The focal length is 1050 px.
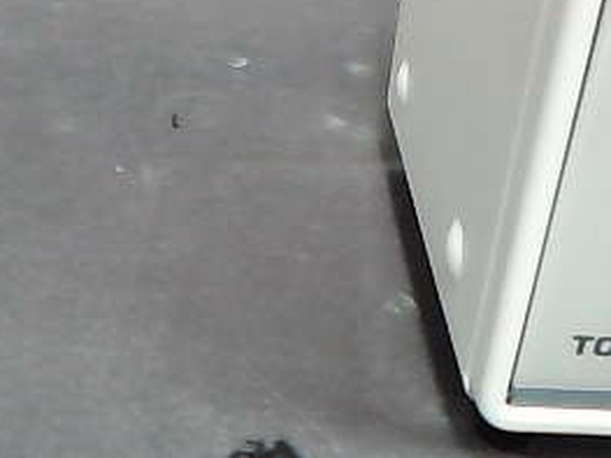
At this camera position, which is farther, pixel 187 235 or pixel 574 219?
pixel 187 235

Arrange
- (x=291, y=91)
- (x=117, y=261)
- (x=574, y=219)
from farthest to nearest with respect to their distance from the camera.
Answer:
(x=291, y=91) → (x=117, y=261) → (x=574, y=219)

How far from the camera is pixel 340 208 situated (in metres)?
0.43

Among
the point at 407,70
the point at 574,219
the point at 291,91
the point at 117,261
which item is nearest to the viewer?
the point at 574,219

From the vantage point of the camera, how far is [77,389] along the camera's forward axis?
0.32m

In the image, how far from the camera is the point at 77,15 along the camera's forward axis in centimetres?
59.5

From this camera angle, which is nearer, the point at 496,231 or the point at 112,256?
the point at 496,231

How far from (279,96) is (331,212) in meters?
0.12

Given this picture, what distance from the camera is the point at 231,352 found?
1.115 feet

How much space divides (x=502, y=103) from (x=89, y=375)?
0.492ft

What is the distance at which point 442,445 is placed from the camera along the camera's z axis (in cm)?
30.9

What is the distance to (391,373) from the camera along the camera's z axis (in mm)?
336

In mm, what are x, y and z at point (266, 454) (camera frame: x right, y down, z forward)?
(-5, 27, 125)

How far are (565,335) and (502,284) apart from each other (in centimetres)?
2.2

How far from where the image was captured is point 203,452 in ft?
0.98

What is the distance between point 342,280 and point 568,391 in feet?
0.39

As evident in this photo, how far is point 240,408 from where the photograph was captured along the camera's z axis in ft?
1.04

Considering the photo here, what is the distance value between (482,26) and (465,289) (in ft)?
0.24

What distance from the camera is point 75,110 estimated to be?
0.49 metres

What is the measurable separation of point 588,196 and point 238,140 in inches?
9.75

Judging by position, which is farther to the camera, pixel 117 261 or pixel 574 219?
pixel 117 261

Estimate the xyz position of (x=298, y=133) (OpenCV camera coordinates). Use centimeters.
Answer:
(-0.3, -4.4, 48.6)

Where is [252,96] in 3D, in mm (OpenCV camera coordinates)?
(-26, -65, 519)
